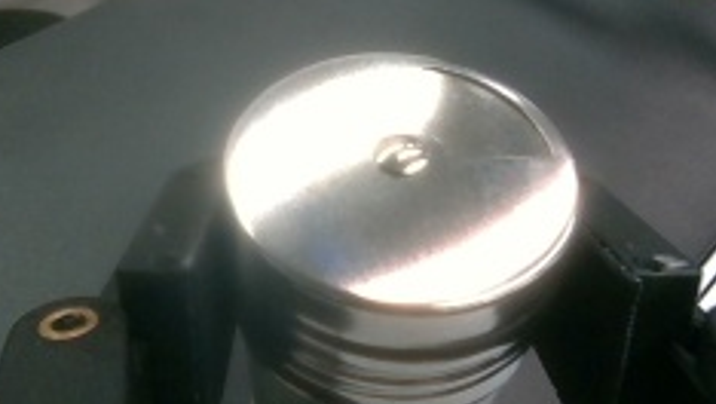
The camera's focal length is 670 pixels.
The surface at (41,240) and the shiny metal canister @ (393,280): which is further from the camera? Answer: The surface at (41,240).
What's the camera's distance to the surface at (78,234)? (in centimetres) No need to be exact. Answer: 17 cm.
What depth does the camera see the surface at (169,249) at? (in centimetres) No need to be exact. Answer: 7 cm.
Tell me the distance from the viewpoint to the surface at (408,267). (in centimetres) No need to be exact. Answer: 6 cm.
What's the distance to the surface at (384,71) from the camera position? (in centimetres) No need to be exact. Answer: 7 cm.
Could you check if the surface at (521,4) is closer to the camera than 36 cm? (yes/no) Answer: Yes.
